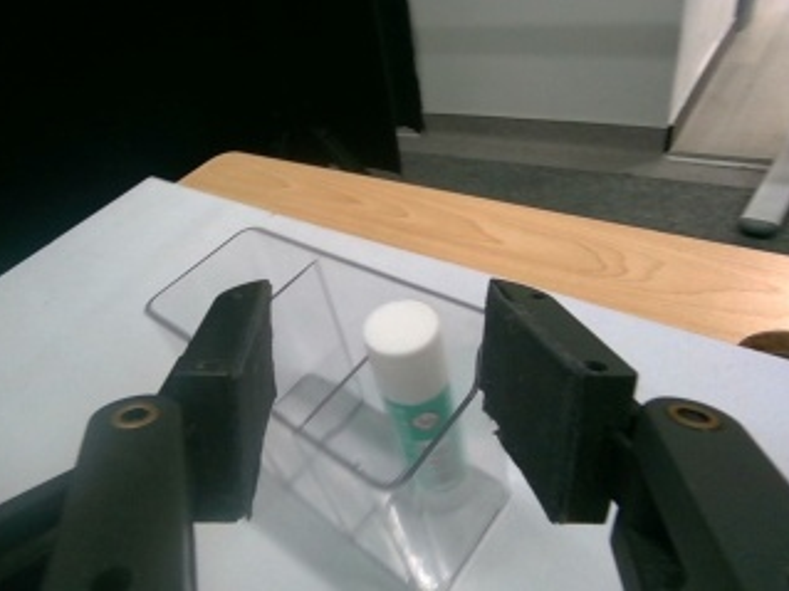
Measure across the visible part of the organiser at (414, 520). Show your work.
Actual span ≈ 15.8 cm
Opposite edges: (201, 260), (505, 498)
Span in the image = √((505 − 201)² + (498 − 260)²) = 386 px
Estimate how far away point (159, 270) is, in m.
0.429
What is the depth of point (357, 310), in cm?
23.1
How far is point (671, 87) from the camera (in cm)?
147.3
